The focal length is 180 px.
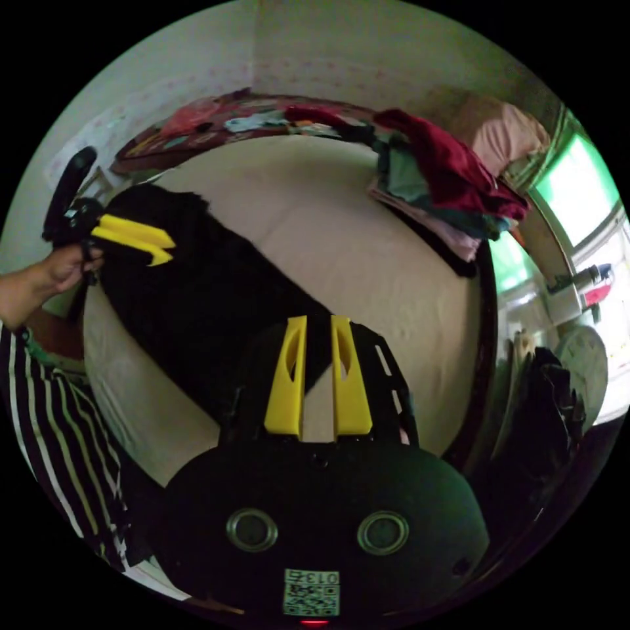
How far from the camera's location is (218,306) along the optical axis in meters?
0.266

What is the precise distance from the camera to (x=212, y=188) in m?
0.362

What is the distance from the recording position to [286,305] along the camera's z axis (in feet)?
0.929

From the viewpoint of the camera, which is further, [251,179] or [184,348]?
[251,179]

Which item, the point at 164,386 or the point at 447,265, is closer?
the point at 164,386

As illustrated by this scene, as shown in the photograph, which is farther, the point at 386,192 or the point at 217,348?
the point at 386,192

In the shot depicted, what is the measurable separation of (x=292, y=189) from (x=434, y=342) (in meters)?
0.462

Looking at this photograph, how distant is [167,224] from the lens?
0.285 metres

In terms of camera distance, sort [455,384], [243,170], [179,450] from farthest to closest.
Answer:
[243,170]
[455,384]
[179,450]

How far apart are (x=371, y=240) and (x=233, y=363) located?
34.5cm

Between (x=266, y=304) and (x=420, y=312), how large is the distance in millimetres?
279

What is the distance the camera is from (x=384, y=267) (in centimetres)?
33.7

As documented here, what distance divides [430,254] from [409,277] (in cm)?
10.4

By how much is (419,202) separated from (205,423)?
578 mm

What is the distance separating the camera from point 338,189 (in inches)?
15.51

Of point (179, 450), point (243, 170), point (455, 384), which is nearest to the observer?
point (179, 450)

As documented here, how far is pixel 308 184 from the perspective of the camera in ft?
1.279

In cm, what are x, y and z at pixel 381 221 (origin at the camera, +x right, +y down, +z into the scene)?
(14.9, -23.1, 37.6)

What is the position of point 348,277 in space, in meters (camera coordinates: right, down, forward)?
(0.056, -0.077, 0.321)

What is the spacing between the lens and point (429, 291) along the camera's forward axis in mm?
335

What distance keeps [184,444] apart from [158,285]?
0.278m

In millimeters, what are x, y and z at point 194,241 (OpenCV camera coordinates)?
(-234, -152, 285)

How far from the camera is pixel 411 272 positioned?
0.343 metres
